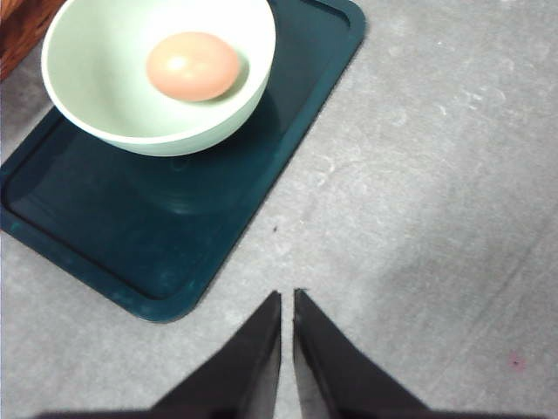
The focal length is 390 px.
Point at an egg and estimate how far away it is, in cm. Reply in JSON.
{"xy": [193, 66], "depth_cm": 24.6}
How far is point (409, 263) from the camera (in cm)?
24.5
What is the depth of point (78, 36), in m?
0.246
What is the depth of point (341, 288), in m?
0.241
